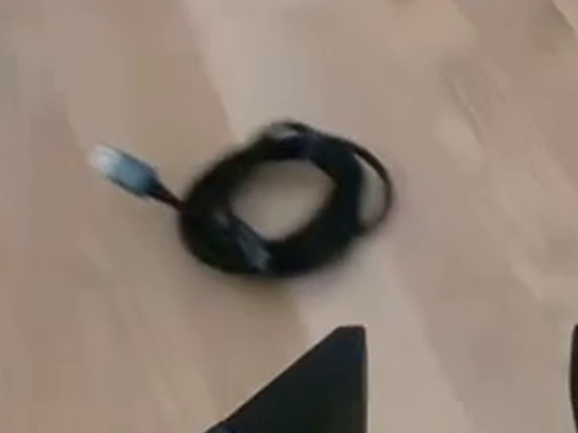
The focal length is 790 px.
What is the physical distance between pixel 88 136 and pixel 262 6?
117 millimetres

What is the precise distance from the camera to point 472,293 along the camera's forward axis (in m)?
0.328

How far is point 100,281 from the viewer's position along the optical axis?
14.09 inches

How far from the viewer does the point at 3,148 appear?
405 mm

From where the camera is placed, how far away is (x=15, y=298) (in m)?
0.360

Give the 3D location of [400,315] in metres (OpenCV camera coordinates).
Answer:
(0.048, 0.042, 0.328)

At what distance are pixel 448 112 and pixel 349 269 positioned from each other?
98 millimetres

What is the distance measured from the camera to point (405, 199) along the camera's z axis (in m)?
0.357

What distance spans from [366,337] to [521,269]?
0.074 meters

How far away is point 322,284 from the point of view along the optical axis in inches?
13.41

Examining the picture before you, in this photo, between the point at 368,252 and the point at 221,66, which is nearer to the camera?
the point at 368,252

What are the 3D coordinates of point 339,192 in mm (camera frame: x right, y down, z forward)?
(24, -11, 350)

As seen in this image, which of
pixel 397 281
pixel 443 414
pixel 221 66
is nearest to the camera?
pixel 443 414

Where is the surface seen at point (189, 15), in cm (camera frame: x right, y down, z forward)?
(-5.2, -10.9, 43.7)

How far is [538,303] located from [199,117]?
0.188m

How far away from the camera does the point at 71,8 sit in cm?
45.2

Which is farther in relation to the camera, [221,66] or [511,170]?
[221,66]

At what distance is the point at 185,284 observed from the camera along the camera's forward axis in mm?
351

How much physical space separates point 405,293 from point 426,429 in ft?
0.194

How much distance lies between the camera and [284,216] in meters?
0.361

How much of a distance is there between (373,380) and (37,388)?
0.139 m

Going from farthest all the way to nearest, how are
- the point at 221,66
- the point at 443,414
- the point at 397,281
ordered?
the point at 221,66
the point at 397,281
the point at 443,414

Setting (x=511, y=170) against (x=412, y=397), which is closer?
(x=412, y=397)
